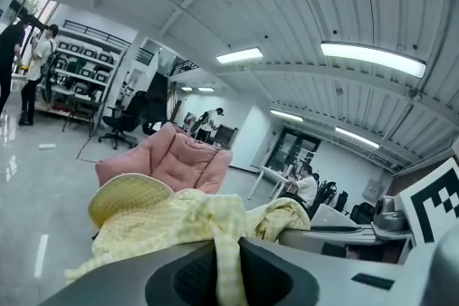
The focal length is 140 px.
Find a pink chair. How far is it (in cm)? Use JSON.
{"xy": [167, 159], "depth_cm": 100.2}
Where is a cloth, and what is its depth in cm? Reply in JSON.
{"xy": [224, 274], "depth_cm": 8.3}
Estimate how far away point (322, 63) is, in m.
1.683
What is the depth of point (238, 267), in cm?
8.6
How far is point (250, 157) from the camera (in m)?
4.698
